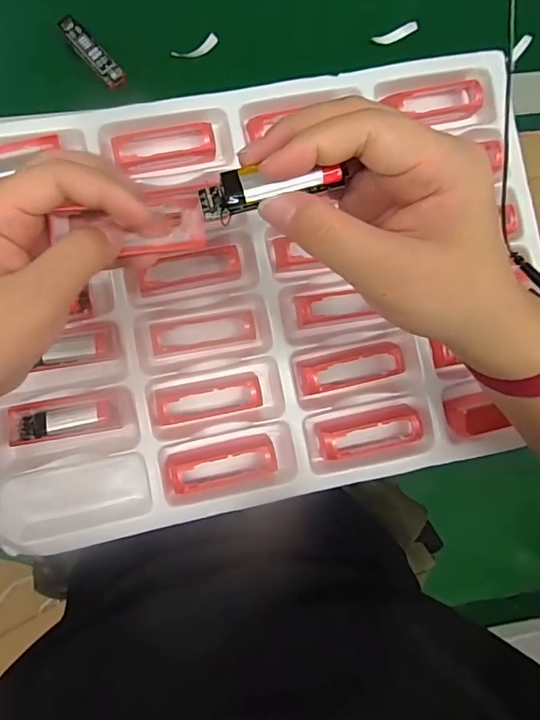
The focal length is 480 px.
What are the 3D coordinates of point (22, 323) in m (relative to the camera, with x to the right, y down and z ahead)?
(-0.108, -0.016, 0.194)

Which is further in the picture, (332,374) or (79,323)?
(332,374)

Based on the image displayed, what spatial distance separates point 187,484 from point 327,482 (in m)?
0.106

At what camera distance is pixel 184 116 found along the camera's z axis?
34.9 cm

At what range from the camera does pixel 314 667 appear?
357 millimetres

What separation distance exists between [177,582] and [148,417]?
13.2 centimetres

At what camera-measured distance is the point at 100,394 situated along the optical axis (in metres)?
0.343

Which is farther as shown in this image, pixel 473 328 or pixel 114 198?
pixel 473 328

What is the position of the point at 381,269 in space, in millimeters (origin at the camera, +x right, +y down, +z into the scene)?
(46, -39, 206)

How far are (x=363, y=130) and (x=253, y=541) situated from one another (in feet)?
1.076

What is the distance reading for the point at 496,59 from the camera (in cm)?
39.5

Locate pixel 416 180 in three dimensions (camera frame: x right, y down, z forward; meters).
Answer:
(0.057, -0.072, 0.192)

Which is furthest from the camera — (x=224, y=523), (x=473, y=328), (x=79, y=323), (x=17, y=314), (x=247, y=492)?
(x=224, y=523)

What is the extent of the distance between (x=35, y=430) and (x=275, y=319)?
0.634ft

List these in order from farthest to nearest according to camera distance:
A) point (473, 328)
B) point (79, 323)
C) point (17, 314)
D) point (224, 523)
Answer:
point (224, 523), point (79, 323), point (473, 328), point (17, 314)

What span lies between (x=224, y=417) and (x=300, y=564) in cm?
12.7

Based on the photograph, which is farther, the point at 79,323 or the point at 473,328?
the point at 79,323

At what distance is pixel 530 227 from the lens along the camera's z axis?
40.9 centimetres

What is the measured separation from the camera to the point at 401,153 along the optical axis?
0.186 m

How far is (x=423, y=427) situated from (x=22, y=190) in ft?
1.088

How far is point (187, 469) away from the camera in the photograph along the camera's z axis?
1.160 feet

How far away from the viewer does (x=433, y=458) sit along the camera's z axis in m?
0.398

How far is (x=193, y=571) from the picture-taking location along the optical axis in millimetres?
386
